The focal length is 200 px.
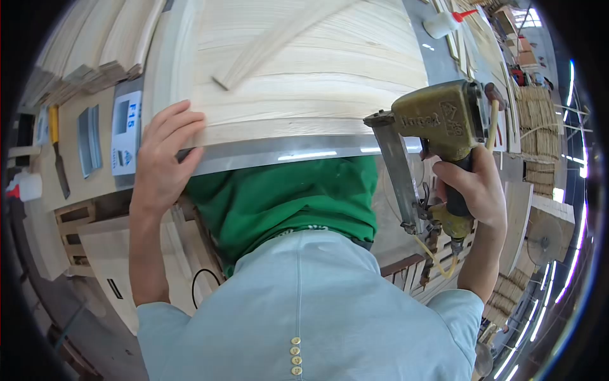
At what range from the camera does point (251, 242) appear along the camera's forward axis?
1.112 ft

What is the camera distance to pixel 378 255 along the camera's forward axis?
119.5 centimetres

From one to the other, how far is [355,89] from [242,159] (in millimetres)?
202

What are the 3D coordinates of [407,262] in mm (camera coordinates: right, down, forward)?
(728, 494, 1162)

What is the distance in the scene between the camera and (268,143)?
9.95 inches

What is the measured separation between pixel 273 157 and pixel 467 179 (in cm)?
24.7

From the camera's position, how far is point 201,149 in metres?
0.219

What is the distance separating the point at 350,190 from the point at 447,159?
0.782 feet

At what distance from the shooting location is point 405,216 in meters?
0.290

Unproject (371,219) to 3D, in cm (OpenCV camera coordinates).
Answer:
(15.3, 6.1, 41.3)

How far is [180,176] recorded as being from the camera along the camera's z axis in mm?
194

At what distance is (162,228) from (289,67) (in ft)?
1.493

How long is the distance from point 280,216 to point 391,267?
1.150 metres

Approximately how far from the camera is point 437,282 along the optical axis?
1.117 meters

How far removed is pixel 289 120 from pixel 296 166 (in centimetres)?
12.0

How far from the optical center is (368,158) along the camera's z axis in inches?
15.41

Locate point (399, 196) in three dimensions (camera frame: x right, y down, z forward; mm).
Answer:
(149, 7, 278)

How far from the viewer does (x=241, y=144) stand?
0.239 m
